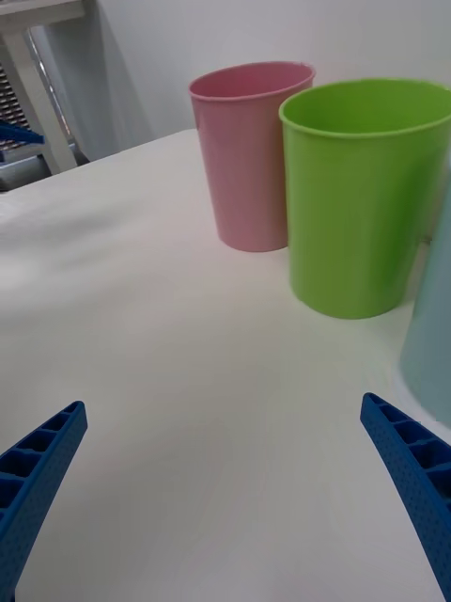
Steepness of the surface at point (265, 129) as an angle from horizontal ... 83°
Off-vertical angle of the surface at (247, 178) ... 3°
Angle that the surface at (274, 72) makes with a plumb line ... 6°
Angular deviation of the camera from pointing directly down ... 47°
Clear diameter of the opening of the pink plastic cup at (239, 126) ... 0.16 m
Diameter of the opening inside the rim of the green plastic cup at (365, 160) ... 0.16 m
